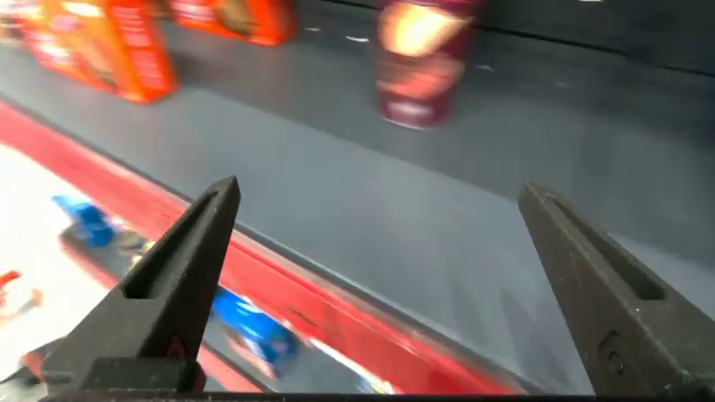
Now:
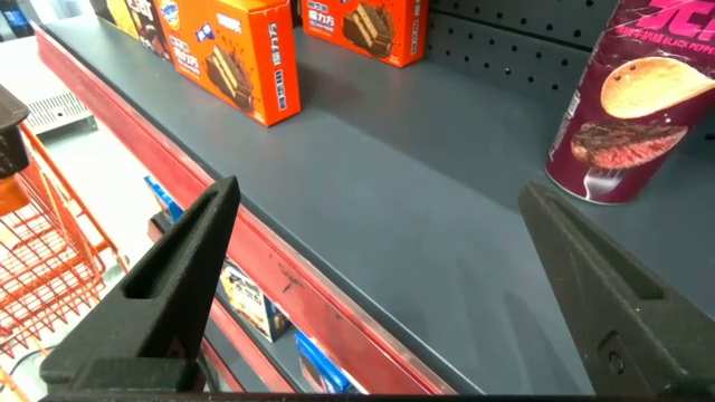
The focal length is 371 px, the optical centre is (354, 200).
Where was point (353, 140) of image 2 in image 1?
[223, 108]
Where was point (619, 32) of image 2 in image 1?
out of view
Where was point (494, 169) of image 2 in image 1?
[344, 116]
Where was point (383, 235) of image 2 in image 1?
[245, 175]
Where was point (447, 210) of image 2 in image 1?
[301, 150]
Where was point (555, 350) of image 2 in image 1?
[375, 232]
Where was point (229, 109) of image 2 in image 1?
[105, 95]
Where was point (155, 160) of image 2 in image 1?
[35, 151]
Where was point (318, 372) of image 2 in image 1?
[238, 333]
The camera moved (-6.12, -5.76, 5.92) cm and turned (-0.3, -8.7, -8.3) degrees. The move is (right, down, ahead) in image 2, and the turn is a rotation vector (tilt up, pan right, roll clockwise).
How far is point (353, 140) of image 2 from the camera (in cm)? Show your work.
Same point in image 1: (223, 108)
Lens distortion: small
Corrected for the turn = (223, 108) rotated by (0.3, 8.7, 8.3) degrees = (297, 96)
Parallax in x = 297 - 353 = -56 px
Pixels from centre = 297 - 354 = -57 px
Depth = (focal length * move right - pixels from centre * move ahead) / parallax = (371 * (-6.12) - (-57) * 5.92) / (-56) = (-2270.52 - (-337.44)) / (-56) = -1933.08 / (-56) = 34.5 cm
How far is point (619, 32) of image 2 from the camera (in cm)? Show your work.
Same point in image 1: out of view, so can't triangulate
Depth ~ 23.6 cm
